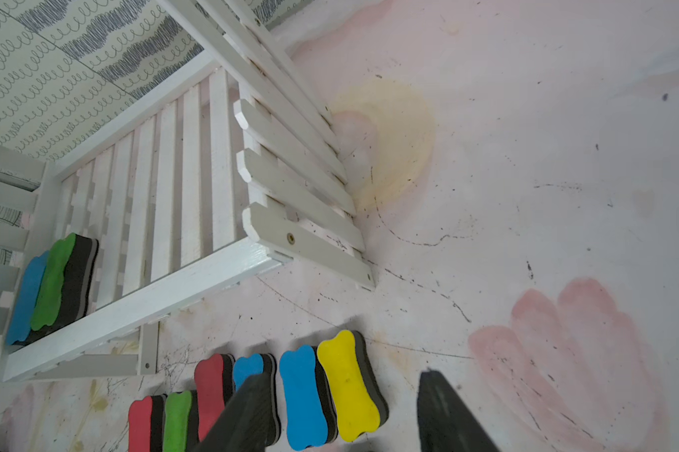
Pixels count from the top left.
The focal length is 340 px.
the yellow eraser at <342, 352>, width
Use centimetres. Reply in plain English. About 3.7 cm, judging by the image.
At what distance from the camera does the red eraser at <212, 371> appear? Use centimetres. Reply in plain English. Looks like 33.4 cm.
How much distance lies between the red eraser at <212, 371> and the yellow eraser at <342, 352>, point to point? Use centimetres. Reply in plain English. Around 14.7 cm, point to point.
